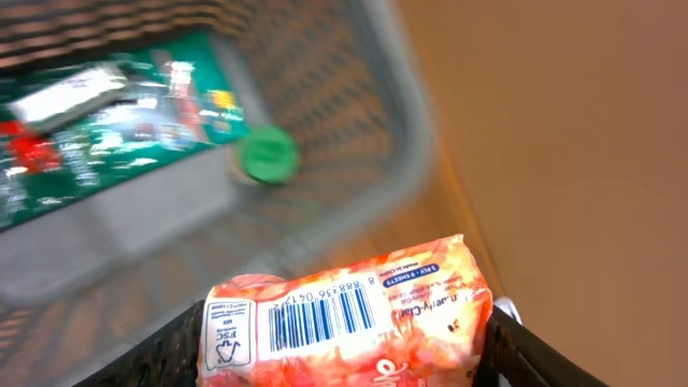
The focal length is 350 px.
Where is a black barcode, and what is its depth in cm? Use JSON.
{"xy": [306, 323], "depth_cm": 8.2}
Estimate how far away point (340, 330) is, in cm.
8.1
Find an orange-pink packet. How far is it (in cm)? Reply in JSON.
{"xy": [373, 323], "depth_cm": 8.1}
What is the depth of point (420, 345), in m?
0.077
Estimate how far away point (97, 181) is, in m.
0.381
